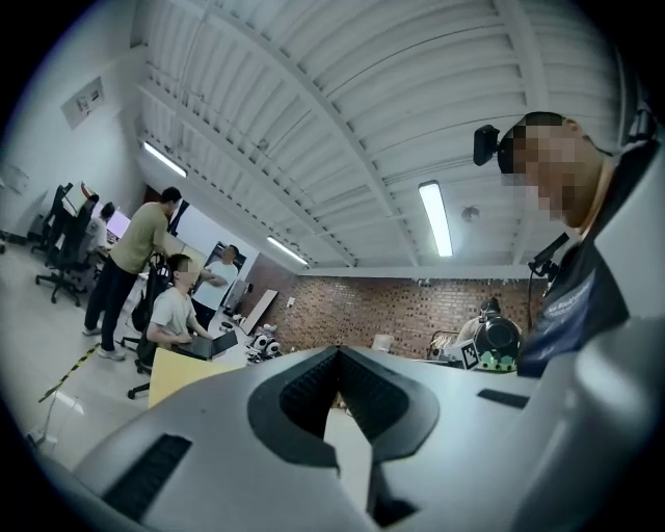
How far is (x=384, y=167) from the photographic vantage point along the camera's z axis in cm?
161.2

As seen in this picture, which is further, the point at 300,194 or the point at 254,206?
the point at 254,206

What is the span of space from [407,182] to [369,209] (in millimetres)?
730

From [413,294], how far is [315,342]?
234.0 cm

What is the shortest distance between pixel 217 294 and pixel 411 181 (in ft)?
9.32

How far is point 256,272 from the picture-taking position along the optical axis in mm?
7818

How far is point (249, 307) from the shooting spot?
20.431 feet

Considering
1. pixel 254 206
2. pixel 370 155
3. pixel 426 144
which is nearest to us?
pixel 426 144

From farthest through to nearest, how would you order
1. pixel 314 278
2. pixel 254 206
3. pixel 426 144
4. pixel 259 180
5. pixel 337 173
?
pixel 314 278, pixel 254 206, pixel 259 180, pixel 337 173, pixel 426 144

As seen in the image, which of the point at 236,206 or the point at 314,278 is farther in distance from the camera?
the point at 314,278

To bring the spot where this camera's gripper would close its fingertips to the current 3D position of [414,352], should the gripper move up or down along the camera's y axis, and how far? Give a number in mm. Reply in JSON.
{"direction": "down", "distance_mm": 1248}

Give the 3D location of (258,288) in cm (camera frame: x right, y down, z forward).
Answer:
(-354.3, 88.5, 663.8)

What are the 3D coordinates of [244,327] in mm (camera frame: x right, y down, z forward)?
(-3150, 2027, 4753)

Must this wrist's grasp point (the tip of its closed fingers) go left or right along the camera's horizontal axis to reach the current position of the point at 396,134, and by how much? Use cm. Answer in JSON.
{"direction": "right", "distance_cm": 58.6}

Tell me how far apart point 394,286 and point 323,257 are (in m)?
2.16

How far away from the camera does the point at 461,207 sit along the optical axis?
5.352 feet

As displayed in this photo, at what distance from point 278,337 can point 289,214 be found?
3.37 meters

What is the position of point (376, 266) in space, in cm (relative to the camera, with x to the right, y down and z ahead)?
(90.5, -5.2, 348.7)

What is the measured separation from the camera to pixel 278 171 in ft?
6.89

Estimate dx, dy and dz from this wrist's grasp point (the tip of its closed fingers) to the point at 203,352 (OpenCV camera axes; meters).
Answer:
(-0.995, 0.569, 0.760)

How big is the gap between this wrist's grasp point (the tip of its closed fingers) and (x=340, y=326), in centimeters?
331.4

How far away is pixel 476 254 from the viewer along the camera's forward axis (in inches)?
85.00

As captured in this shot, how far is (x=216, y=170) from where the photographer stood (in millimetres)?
2337

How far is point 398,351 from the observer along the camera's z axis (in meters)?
2.27

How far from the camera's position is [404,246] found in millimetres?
2493

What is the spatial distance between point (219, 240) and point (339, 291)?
667.8cm

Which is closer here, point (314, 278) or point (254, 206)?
point (254, 206)
